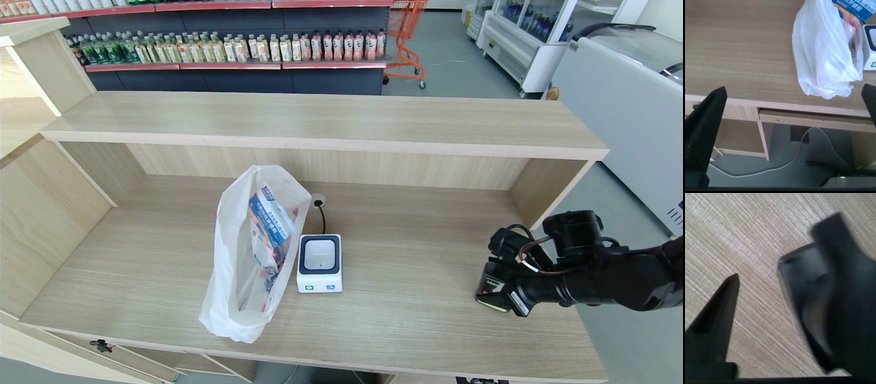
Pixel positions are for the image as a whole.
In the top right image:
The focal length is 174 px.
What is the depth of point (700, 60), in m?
0.460
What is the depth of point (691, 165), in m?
0.078
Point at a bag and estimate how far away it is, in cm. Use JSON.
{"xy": [825, 53], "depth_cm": 33.3}
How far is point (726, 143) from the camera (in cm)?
91.8
